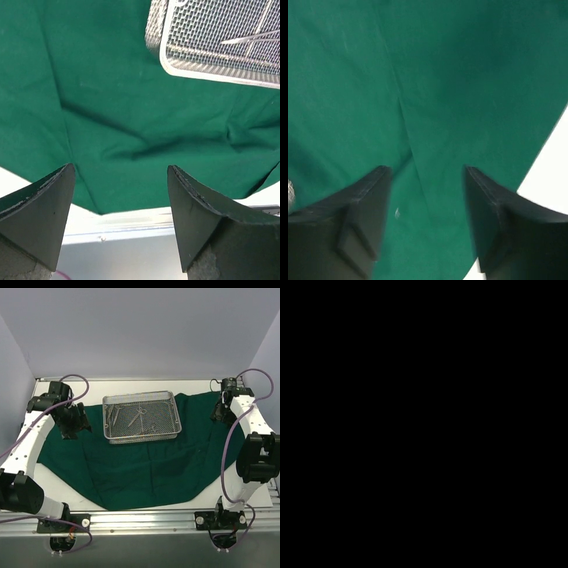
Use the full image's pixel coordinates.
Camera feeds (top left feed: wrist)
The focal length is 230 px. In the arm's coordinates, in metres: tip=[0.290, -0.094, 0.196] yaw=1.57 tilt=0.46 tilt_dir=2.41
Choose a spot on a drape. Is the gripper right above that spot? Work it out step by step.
Drape: pixel (89, 105)
Spot straight below the gripper: (83, 87)
Offset right in the image ≈ 0.006 m
Offset up in the image ≈ -0.027 m
Image right, in the arm's axes = (cos(yaw), sin(yaw)) = (cos(1.57), sin(1.57)) = (0.001, 1.000)
Image up, in the arm's axes = (-sin(yaw), cos(yaw)) = (-1.000, 0.001)
Move = offset right × image right + offset up × image up = 0.006 × (0.001, 1.000) + (-0.027) × (-1.000, 0.001) = (0.027, 0.006) m
Goal = tip + move = (0.290, -0.094) + (0.027, 0.006) = (0.317, -0.088) m
Distance to move = √(0.027² + 0.006²) = 0.028 m
Lined up (within 0.02 m)? 0.028 ≥ 0.02, so no
